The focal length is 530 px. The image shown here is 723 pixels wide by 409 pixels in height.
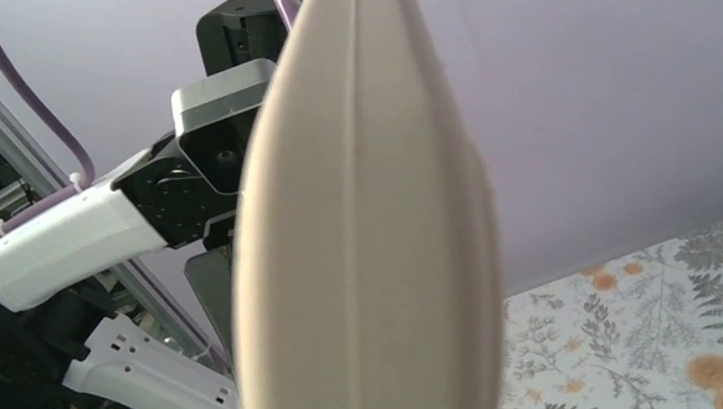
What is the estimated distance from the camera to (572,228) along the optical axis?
0.743m

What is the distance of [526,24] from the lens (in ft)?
2.003

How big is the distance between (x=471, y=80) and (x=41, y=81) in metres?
0.522

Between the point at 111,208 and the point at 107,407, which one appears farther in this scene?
the point at 107,407

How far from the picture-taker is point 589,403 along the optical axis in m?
0.544

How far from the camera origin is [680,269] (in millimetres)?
626

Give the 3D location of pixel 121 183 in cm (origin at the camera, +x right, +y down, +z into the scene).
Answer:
(-14.4, -1.2, 32.3)

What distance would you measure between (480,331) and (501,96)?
24.74 inches

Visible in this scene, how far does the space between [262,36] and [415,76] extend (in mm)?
205

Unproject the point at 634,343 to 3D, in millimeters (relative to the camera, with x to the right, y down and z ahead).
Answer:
(302, 154, 575)

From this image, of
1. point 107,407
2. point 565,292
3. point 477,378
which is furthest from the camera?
point 107,407

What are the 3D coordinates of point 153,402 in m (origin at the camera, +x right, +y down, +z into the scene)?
(-0.180, 0.171, 0.454)

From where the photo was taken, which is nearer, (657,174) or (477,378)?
(477,378)

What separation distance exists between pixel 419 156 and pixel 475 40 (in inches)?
23.46

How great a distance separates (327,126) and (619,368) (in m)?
0.597

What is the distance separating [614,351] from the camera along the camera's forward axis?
0.579 metres

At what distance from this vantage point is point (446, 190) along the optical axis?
0.067 meters

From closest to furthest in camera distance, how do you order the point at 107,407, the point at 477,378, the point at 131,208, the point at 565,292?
the point at 477,378 → the point at 131,208 → the point at 565,292 → the point at 107,407

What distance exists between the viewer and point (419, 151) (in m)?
0.068

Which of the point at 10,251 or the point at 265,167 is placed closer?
the point at 265,167

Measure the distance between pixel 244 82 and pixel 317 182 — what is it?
0.506ft

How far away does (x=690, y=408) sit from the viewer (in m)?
0.490

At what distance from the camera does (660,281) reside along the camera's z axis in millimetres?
627
